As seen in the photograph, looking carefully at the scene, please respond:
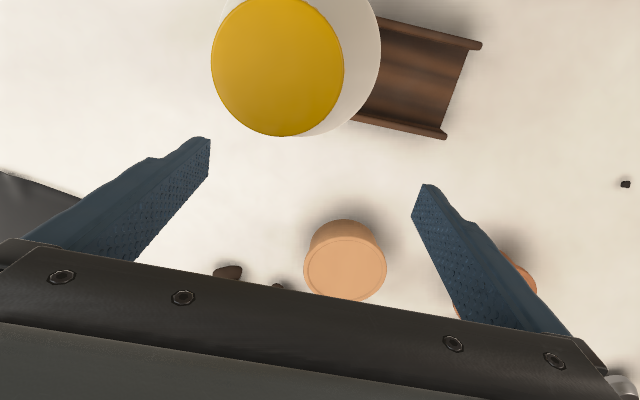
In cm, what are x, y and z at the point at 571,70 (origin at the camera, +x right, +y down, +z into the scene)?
(27.6, -14.2, 37.1)

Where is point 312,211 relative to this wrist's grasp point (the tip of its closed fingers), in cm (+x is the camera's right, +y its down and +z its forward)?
(-0.7, 2.8, 24.1)

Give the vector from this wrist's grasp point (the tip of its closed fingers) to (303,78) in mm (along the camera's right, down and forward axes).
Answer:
(-2, -22, -113)

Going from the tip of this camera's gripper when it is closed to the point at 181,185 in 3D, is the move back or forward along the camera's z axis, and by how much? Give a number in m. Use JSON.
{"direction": "back", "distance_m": 0.046}

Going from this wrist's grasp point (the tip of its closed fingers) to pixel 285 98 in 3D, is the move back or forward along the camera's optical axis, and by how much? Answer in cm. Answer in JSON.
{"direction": "back", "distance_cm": 11.0}

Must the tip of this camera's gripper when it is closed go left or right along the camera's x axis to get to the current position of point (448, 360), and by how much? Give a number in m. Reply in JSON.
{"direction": "right", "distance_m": 0.029}

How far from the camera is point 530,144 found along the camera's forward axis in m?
0.407

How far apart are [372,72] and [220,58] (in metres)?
0.094

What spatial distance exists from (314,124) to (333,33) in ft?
0.082

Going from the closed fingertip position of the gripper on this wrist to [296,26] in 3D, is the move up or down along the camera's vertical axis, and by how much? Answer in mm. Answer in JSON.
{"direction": "up", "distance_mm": 33}

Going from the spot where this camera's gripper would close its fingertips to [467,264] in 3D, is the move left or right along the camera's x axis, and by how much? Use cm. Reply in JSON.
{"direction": "right", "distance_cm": 6.4}

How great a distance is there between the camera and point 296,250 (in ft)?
1.562

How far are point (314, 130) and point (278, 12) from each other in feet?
0.292

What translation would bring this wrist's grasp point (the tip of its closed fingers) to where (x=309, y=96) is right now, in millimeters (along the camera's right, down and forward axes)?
(0, -17, -110)

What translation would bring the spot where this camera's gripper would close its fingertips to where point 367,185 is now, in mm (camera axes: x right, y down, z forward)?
(63, -6, 224)

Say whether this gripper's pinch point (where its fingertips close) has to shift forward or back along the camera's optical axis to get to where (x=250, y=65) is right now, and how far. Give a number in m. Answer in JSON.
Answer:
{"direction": "back", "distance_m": 0.114}

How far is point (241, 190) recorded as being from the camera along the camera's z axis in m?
0.437

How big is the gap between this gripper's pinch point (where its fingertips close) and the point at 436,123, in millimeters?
237

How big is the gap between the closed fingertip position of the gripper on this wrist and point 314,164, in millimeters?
215

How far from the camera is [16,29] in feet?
1.179
